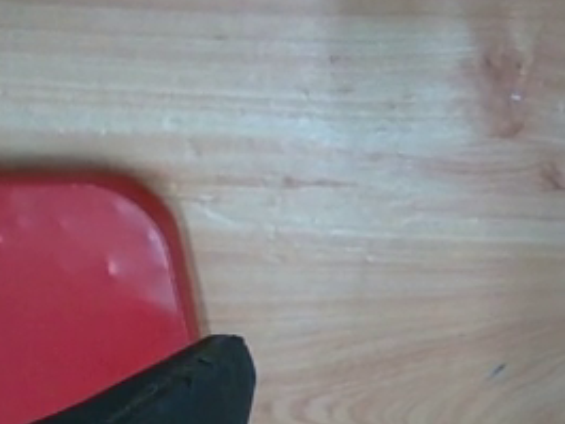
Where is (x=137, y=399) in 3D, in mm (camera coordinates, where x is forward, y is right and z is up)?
(120, -17, -23)

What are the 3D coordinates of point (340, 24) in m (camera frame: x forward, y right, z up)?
(0.253, 0.016, 0.050)

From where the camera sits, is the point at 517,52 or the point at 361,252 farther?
the point at 361,252

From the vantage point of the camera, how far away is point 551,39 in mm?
243

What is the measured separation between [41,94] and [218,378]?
160 mm

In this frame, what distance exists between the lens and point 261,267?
290 millimetres

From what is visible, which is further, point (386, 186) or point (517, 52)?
point (386, 186)

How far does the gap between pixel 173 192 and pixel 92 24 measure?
51mm

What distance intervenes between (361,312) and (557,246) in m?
0.07

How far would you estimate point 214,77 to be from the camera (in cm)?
26.7

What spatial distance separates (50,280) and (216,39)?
94 mm

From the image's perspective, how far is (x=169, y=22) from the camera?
26.3 cm

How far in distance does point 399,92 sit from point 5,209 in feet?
0.40

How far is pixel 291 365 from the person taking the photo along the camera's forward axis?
0.995 ft

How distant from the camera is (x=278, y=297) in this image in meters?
0.29

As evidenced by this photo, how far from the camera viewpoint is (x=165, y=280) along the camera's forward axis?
0.962 ft

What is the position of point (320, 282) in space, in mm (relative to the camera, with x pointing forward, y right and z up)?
(288, 12, -22)

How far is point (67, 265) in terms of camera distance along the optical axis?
29.9 cm

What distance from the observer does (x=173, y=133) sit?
0.909ft

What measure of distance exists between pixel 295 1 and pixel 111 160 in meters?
0.07
